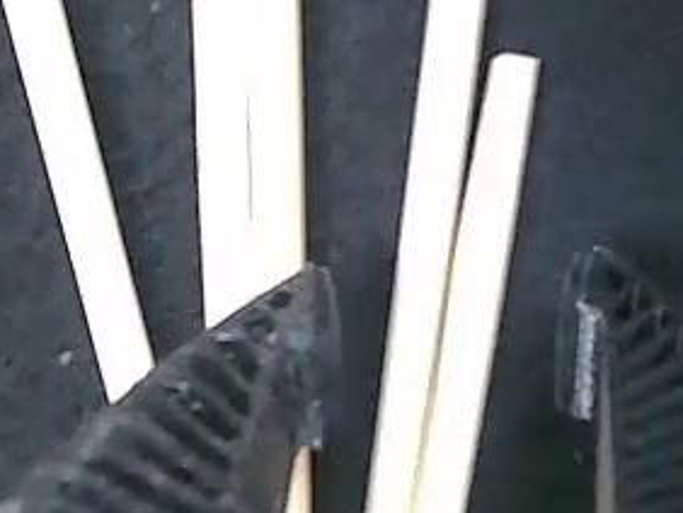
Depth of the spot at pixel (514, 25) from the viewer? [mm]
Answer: ~129mm
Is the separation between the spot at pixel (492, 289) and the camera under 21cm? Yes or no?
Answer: yes
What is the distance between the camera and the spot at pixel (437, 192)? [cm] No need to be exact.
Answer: ~13cm
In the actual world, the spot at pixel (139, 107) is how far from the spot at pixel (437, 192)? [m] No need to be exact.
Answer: ~0.04m
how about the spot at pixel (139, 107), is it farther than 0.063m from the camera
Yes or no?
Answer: yes
